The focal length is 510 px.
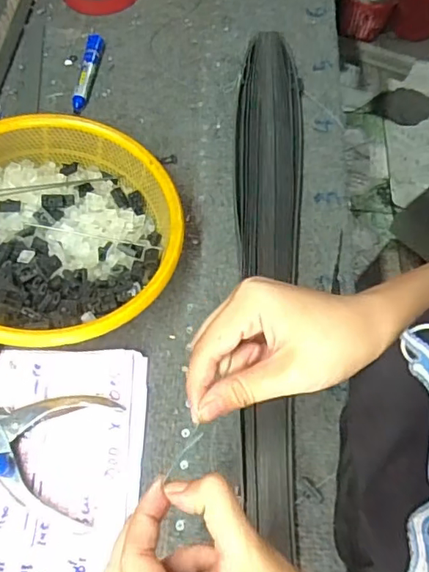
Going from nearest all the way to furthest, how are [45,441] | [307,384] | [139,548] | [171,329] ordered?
[139,548], [307,384], [45,441], [171,329]

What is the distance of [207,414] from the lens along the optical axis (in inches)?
11.84

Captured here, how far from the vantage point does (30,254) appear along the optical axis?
1.447ft

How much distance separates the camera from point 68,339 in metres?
0.39

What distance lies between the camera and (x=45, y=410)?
43.5 cm

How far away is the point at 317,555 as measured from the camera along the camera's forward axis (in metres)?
0.42

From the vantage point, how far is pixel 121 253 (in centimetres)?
46.0

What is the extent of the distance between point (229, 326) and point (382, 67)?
2.12 m

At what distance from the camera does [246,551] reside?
0.26m

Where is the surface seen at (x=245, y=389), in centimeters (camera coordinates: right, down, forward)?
(1.6, 5.6, 30.1)

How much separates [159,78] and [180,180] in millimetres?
165

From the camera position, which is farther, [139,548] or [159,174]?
[159,174]

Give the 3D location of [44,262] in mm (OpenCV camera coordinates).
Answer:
(-151, -22, 442)

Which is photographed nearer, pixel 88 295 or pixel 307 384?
pixel 307 384

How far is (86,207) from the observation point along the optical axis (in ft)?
1.61

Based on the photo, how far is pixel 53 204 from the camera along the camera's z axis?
48.0 centimetres

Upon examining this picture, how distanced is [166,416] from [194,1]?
0.57 meters

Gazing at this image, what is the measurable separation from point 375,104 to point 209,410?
6.350 feet

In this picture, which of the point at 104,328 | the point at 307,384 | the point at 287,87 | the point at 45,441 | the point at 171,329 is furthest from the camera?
the point at 287,87

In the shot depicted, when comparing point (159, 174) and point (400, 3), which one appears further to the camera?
point (400, 3)

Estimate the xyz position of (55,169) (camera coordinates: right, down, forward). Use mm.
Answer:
(-166, -121, 509)

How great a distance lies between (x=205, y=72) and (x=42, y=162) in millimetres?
250

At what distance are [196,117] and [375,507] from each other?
1.467 feet
